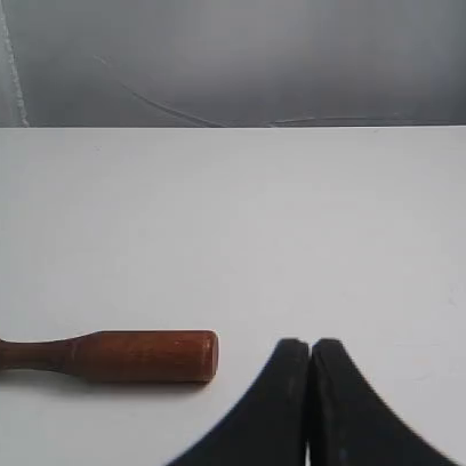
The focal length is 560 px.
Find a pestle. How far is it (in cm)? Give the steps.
Pixel: (95, 358)
Opposite edges: (92, 332), (92, 383)
Span in pixels = 383 - 332 = 51 px
Physical span ≈ 3.0 cm
Distance = focal length × physical span / span in pixels = 560 × 3.0 / 51 = 32.9 cm
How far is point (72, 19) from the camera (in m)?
0.722
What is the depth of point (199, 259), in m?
0.464
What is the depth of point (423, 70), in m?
0.763
